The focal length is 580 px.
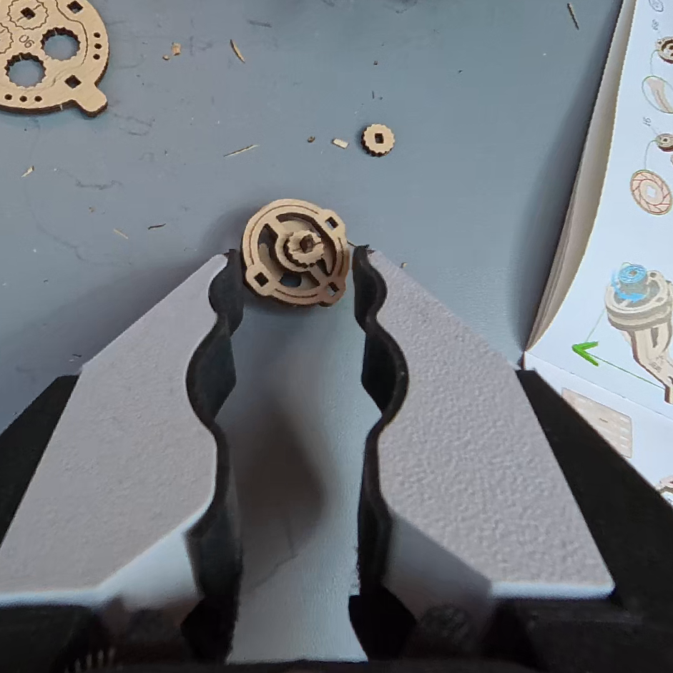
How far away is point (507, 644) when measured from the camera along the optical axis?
6.6cm

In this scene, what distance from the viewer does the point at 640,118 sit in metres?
0.186

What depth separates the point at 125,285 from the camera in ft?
0.478

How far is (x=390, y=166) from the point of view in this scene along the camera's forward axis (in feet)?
0.565

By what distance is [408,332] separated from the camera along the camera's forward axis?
10.5cm

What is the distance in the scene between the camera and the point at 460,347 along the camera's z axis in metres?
0.102

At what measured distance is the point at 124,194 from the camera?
14.9 cm

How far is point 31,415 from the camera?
85 millimetres

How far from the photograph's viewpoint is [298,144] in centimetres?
16.5
